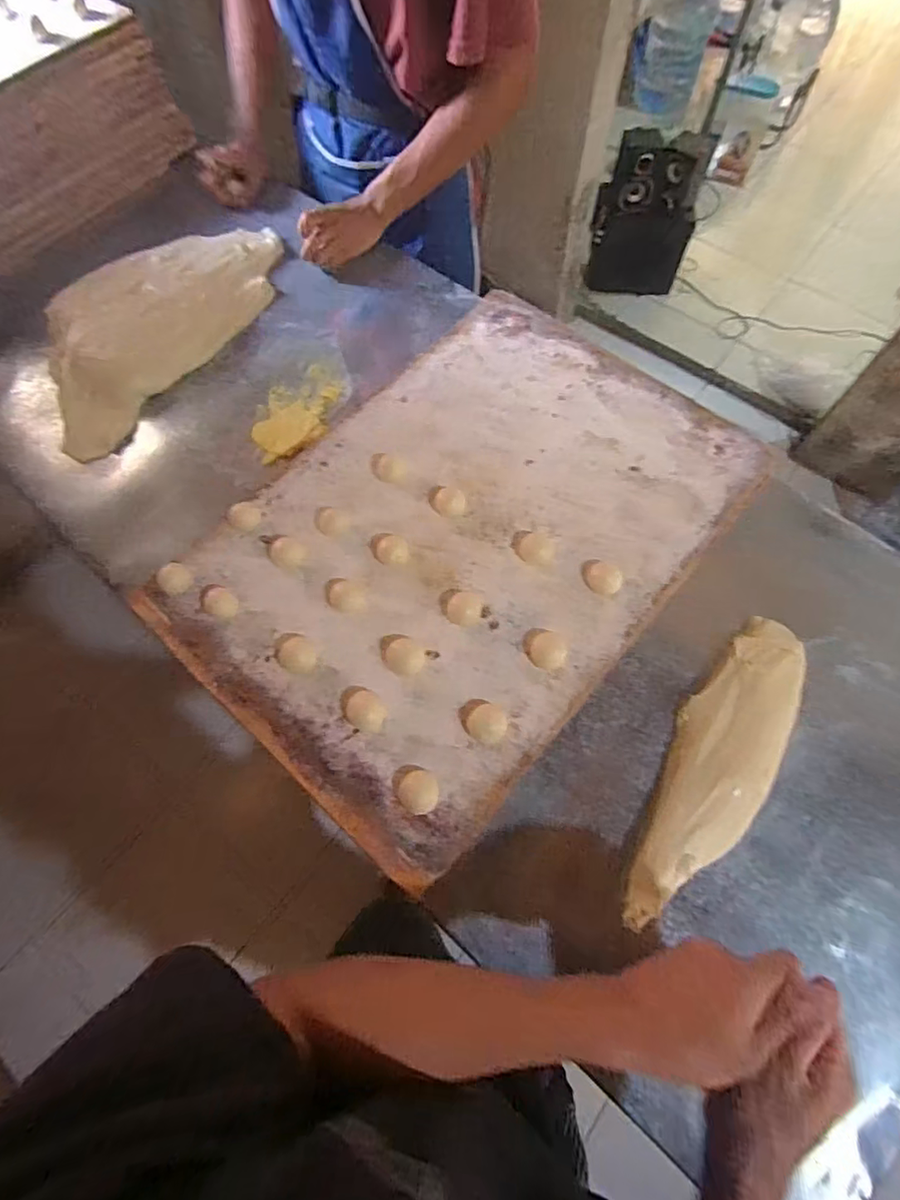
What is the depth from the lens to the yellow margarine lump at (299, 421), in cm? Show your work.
Edges: (252, 442), (346, 379)
Physical size across the view: about 15.1 cm
Size in pixels = sqrt((346 - 252)^2 + (442 - 379)^2) = 113 px
Focal length: about 540 px
Depth = focal length * physical size / size in pixels = 540 * 15.1 / 113 = 72.2 cm
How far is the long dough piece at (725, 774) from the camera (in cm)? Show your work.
Edges: (753, 618), (644, 929)
Physical size across the view: about 31.9 cm
Size in pixels = sqrt((753 - 644)^2 + (929 - 618)^2) = 330 px
Depth = focal length * physical size / size in pixels = 540 * 31.9 / 330 = 52.2 cm
